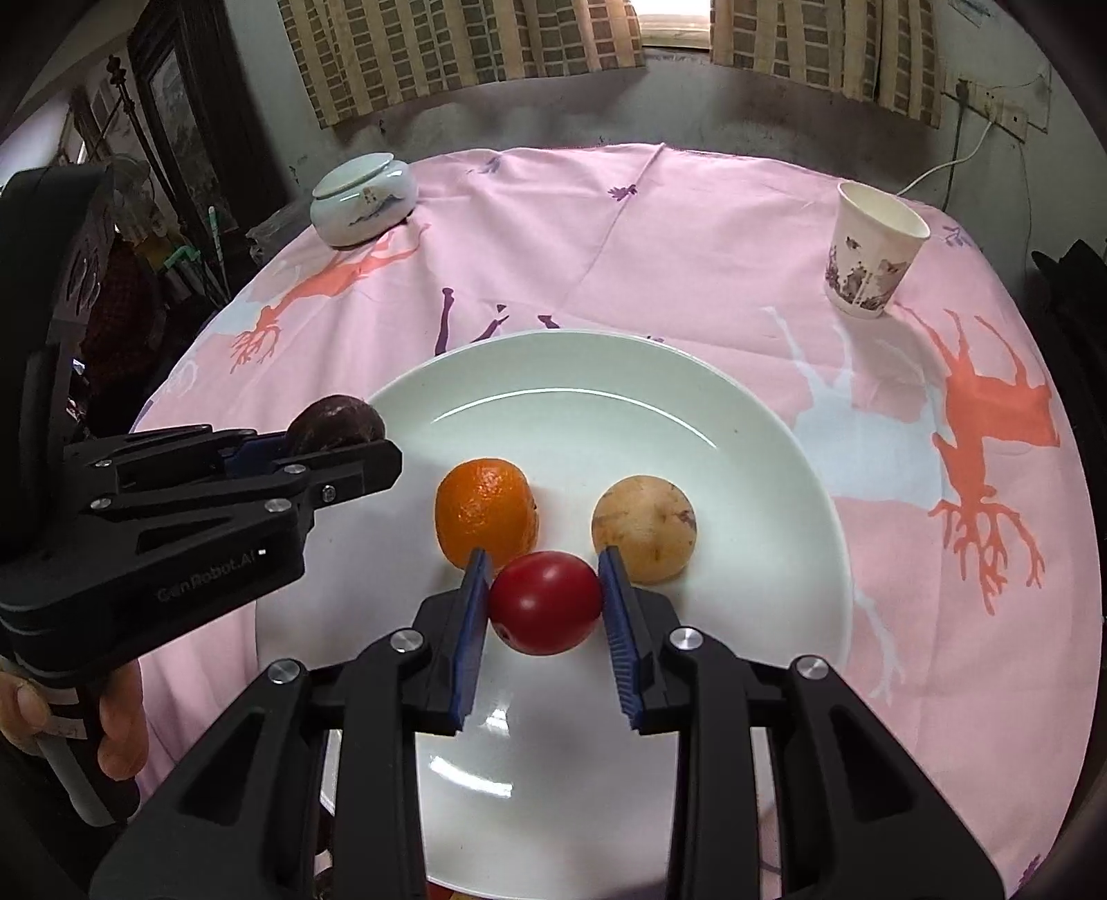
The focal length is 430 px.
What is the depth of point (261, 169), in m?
1.023
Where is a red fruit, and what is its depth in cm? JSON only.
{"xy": [545, 603], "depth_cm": 10.1}
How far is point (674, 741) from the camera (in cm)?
13.0
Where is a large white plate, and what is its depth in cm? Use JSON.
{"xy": [589, 388], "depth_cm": 21.4}
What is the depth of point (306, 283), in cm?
39.7
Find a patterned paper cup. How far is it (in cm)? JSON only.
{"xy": [872, 253], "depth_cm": 18.9}
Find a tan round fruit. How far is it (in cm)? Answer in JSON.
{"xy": [644, 530], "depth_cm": 14.9}
